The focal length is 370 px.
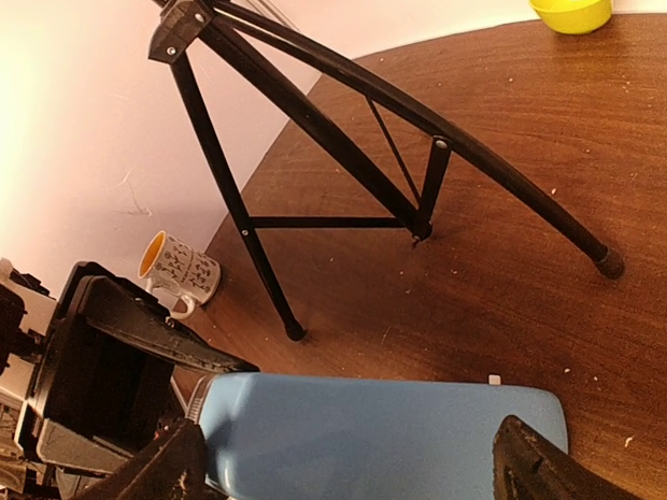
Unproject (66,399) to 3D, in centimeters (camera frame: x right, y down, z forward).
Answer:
(-11.3, 6.3, 11.6)

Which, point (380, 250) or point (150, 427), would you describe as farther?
point (380, 250)

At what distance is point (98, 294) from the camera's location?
13.0 cm

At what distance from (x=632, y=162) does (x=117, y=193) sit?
775mm

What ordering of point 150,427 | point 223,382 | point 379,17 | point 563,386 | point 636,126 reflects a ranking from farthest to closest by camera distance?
point 379,17, point 636,126, point 563,386, point 150,427, point 223,382

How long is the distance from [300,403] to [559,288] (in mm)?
222

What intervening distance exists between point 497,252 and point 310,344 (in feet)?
0.692

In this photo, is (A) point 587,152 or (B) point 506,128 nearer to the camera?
(A) point 587,152

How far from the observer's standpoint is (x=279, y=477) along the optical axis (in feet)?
0.282

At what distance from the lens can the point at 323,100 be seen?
66.8 cm

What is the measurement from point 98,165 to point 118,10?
31.5cm

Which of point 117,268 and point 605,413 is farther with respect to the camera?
point 117,268

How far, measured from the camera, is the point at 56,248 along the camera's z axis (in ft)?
1.854

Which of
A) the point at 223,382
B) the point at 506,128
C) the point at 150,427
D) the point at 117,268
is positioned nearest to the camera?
the point at 223,382

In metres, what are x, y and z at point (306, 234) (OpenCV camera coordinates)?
(-0.036, -0.020, 0.480)

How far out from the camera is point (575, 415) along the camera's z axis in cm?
18.3

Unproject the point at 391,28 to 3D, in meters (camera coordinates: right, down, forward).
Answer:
(0.105, -0.413, 0.589)

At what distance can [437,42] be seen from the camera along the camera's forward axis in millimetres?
507

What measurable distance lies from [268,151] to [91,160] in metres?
0.359

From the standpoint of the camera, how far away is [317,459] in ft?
0.300

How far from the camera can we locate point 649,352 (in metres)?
0.166

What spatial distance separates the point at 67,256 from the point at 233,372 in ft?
2.205

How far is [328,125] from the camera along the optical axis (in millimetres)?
240
